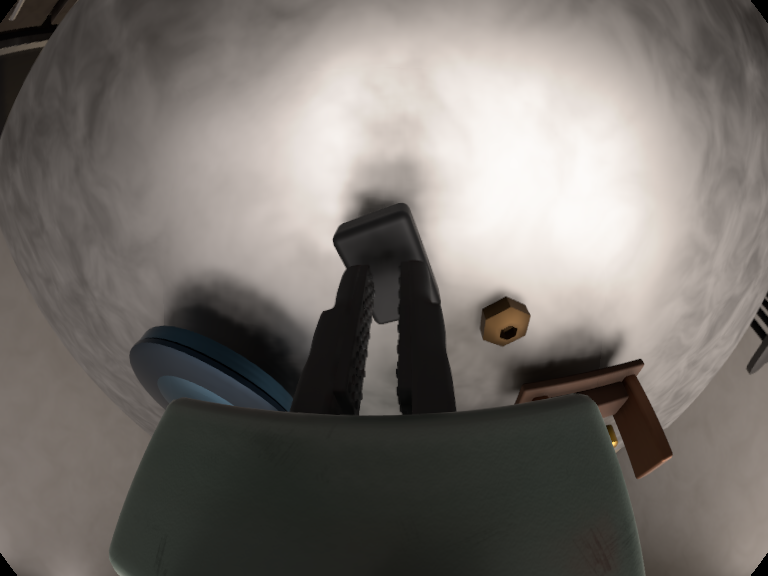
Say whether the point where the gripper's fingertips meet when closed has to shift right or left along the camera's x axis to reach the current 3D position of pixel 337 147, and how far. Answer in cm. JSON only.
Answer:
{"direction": "left", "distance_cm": 2.3}

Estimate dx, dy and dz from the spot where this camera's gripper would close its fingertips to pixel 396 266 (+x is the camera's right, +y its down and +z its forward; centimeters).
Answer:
(0.3, 0.7, -1.1)

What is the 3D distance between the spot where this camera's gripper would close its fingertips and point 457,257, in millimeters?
35

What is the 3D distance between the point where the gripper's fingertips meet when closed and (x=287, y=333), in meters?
0.093

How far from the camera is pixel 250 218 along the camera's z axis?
0.131 meters

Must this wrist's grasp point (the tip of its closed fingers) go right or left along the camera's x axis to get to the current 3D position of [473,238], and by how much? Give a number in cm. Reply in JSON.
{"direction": "right", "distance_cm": 4.2}

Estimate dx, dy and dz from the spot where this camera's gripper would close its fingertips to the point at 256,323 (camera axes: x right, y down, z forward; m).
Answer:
(-0.088, 0.040, 0.041)

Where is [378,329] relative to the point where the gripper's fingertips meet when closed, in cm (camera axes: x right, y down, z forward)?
(-0.6, 4.2, 3.7)

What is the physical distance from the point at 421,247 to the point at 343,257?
1.35 inches

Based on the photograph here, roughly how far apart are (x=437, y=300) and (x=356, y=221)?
5.4cm

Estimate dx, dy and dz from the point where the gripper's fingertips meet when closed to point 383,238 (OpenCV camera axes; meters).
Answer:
(-0.003, -0.004, -0.018)

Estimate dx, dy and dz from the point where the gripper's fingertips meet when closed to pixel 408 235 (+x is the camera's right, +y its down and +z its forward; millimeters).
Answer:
(8, -5, -20)

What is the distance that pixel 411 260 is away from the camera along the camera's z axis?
0.357 ft

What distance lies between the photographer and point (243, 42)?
7.9cm

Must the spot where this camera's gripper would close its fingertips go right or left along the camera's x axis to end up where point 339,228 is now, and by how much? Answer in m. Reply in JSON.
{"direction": "left", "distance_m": 0.022}

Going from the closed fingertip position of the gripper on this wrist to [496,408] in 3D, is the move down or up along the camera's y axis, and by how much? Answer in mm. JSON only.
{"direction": "down", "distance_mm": 36}

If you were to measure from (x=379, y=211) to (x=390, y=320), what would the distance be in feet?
0.179

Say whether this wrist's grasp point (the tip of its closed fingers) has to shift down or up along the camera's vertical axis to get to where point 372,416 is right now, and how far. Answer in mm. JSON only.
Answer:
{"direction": "down", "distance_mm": 37}

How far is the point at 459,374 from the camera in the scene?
0.193m

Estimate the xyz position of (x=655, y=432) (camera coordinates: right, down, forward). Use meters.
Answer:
(0.195, 0.104, 0.114)
